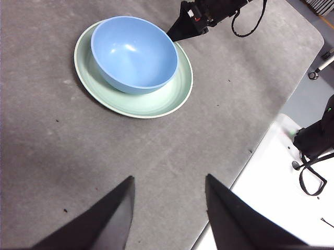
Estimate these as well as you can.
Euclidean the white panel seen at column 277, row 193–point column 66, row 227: 419 millimeters
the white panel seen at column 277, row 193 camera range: 422 millimeters
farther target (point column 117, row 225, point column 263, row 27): point column 263, row 27
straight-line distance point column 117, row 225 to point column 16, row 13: 435 millimeters
